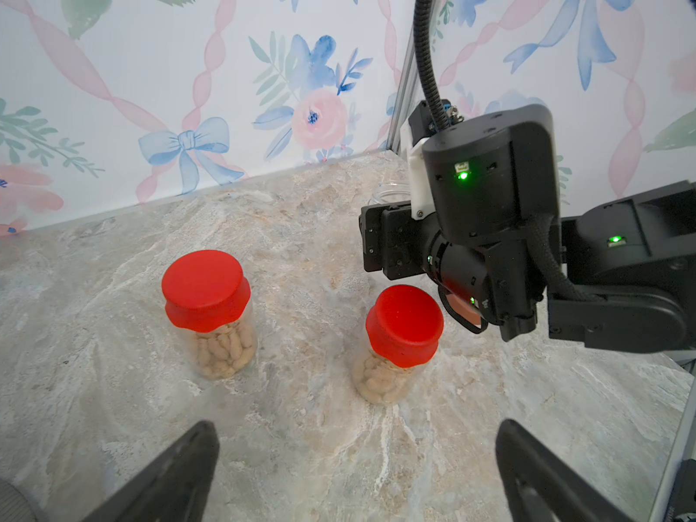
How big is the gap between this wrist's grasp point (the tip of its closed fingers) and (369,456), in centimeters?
24.4

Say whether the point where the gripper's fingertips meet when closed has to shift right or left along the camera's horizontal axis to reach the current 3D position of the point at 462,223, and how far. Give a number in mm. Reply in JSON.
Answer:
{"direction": "right", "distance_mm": 61}

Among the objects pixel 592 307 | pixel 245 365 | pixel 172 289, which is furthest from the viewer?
pixel 245 365

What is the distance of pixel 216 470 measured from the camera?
0.274 metres

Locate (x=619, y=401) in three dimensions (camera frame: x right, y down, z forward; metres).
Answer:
(0.361, 0.175, 0.371)

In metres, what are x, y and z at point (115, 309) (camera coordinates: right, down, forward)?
(-0.286, 0.056, 0.370)

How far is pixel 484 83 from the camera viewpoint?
0.578 meters

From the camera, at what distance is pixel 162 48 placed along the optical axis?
428 millimetres

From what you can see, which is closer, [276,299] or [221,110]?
[276,299]

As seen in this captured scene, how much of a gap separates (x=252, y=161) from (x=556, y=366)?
619mm

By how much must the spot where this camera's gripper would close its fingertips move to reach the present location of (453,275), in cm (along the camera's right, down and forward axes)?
(7.8, -4.1, 12.7)

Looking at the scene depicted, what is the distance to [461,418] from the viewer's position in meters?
0.332

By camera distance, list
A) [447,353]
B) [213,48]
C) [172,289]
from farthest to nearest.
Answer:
1. [213,48]
2. [447,353]
3. [172,289]

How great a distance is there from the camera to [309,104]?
1.982 feet

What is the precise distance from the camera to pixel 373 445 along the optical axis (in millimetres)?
303

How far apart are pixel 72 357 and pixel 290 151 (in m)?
0.482

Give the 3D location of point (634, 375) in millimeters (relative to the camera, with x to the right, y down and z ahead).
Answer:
(412, 154, 401)

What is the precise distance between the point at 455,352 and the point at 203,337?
30.5cm

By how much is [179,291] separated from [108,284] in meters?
0.228

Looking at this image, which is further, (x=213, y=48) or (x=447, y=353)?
(x=213, y=48)

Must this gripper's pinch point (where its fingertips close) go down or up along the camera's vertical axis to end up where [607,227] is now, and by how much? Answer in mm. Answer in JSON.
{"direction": "up", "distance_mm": 69}

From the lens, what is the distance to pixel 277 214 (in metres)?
0.528

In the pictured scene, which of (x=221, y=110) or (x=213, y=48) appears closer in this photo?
(x=213, y=48)

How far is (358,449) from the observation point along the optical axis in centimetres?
30.0

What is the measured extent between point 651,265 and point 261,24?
57.0 centimetres

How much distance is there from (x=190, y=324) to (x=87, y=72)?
1.247ft

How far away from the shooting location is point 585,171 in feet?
1.602
